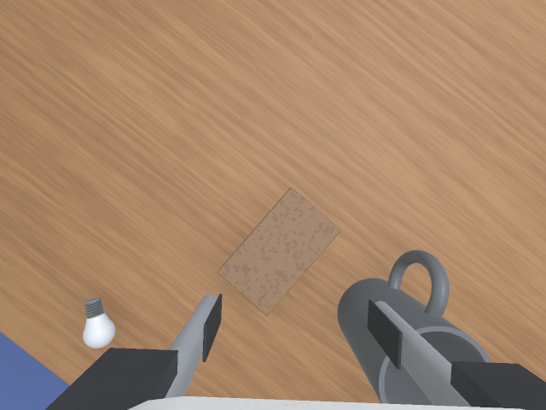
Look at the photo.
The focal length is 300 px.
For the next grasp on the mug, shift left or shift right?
right
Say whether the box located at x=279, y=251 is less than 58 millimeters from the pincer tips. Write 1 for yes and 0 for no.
0
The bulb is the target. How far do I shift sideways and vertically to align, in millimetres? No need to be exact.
left by 159 / down by 56
